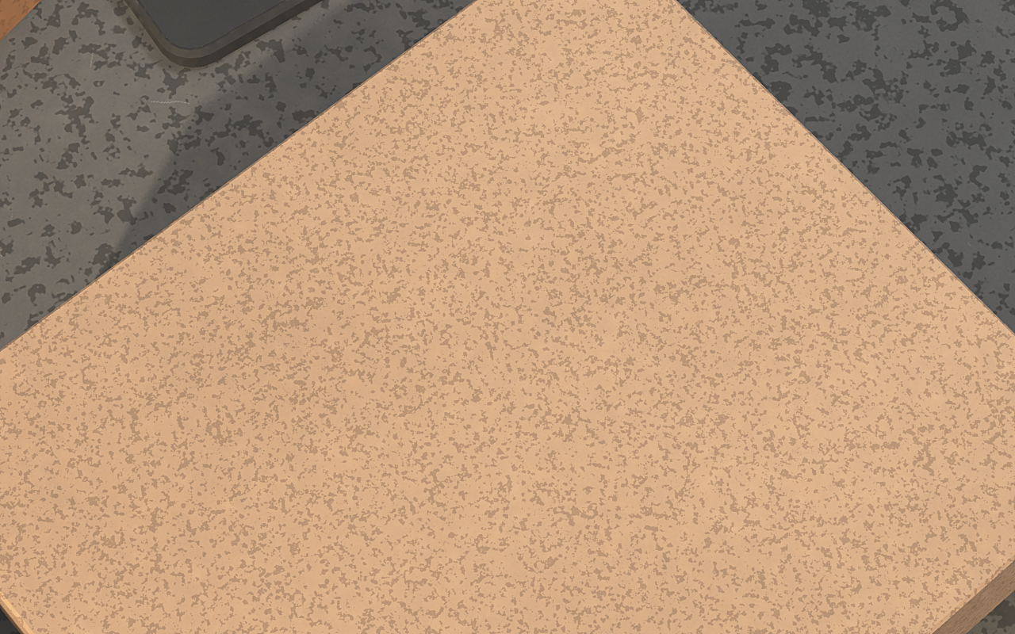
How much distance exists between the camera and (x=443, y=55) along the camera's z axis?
0.527m

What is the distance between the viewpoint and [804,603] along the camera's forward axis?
0.478 meters

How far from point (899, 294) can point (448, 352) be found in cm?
9.9

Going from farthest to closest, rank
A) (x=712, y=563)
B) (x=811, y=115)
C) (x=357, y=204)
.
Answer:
(x=811, y=115)
(x=357, y=204)
(x=712, y=563)

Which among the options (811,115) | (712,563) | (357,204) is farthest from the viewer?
(811,115)

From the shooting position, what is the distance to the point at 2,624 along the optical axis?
548mm

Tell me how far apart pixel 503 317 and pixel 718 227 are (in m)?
0.052

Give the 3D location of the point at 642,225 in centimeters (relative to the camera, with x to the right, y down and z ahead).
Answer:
(3.0, -2.0, 51.1)

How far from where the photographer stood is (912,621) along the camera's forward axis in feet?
1.563

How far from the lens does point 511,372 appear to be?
1.630ft

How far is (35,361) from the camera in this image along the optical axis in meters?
0.497

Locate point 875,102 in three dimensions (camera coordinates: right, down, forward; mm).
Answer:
(96, -56, 605)

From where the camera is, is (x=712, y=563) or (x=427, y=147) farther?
(x=427, y=147)

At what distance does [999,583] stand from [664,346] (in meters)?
0.089

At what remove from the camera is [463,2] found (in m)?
0.615

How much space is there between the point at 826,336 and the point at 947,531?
5.0cm

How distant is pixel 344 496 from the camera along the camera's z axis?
48.6 cm

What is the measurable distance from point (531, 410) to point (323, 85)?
5.80 inches

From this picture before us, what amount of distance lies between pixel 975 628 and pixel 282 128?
0.706 ft

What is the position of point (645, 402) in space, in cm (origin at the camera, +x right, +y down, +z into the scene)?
(3.0, 1.8, 49.4)

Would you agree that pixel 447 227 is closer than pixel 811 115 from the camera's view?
Yes

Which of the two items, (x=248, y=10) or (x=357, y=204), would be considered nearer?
(x=357, y=204)

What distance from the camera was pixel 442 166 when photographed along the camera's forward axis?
1.692ft
